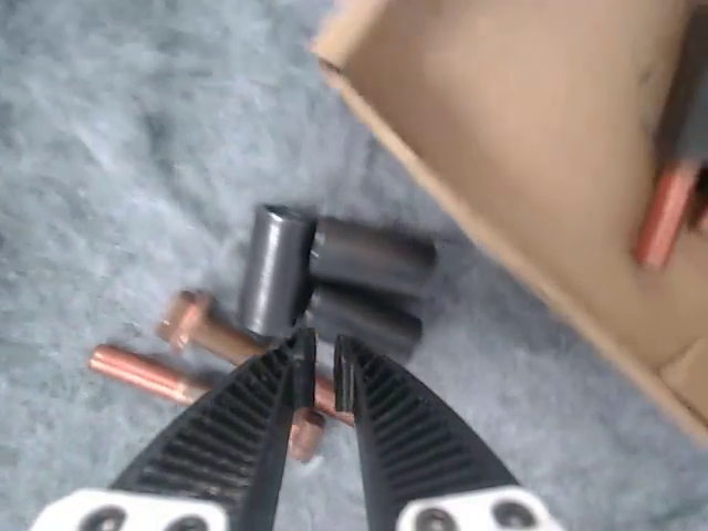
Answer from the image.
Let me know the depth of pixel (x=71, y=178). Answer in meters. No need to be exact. about 0.16 m
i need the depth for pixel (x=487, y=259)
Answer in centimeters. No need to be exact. about 17 cm
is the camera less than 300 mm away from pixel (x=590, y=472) yes
